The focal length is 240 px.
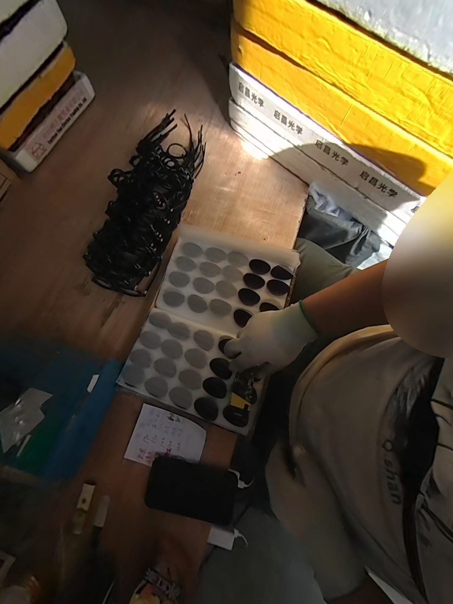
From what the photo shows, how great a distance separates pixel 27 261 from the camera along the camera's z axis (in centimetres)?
60.9

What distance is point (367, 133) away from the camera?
1.488 feet

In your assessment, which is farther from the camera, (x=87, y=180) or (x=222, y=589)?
(x=87, y=180)

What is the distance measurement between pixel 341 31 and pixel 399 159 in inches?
8.79

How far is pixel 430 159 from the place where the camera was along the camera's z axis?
1.341ft

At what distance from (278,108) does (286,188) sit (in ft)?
0.592

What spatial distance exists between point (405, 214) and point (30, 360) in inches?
31.53

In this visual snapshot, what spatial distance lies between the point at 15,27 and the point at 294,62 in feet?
2.095

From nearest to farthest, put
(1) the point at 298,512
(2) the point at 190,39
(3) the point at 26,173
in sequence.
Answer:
1. (1) the point at 298,512
2. (3) the point at 26,173
3. (2) the point at 190,39

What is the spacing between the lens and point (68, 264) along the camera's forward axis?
0.618 m

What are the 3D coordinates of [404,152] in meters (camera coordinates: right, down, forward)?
(0.319, -0.268, 0.429)

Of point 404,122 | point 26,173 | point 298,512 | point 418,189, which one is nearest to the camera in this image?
point 298,512

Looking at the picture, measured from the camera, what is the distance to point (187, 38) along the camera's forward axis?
860 millimetres

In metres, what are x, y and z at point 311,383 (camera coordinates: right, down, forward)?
(0.140, 0.135, 0.396)

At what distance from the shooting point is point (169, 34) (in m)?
0.887

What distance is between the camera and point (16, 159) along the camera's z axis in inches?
25.90

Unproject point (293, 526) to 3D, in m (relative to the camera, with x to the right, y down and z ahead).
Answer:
(0.086, 0.288, 0.308)

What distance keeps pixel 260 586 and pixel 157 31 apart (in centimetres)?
177.0

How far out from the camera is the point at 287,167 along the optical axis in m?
0.675

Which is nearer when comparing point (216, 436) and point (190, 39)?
point (216, 436)

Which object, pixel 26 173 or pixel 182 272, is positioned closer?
pixel 182 272

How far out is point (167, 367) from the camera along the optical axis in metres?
0.488

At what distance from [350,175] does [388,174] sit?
3.26 inches
